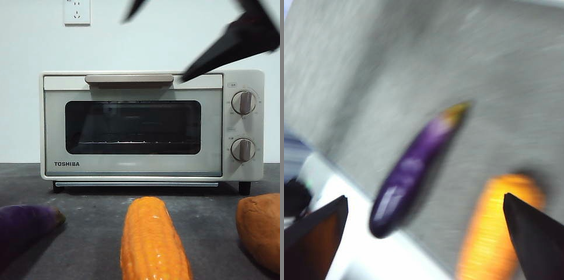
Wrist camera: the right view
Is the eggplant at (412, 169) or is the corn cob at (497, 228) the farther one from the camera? The eggplant.
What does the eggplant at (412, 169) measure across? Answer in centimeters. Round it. 4 cm.
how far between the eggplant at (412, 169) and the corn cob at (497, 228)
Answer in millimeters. 115 mm.
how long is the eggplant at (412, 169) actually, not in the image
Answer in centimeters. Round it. 18 cm.
